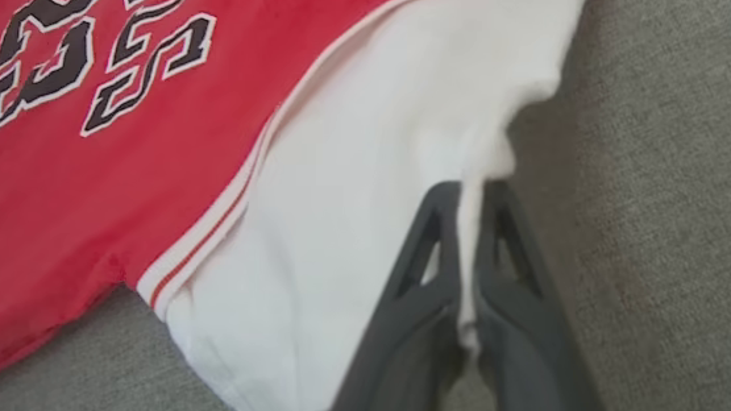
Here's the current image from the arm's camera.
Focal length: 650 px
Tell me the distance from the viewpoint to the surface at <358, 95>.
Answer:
~157 mm
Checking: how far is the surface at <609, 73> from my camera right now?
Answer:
~155 mm
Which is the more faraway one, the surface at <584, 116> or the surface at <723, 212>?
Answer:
The surface at <584, 116>
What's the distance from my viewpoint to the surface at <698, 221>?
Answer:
~137 mm
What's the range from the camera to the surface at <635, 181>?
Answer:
~146 mm
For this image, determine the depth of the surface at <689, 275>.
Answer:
~137 mm
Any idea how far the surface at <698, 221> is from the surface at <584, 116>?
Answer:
~38 mm
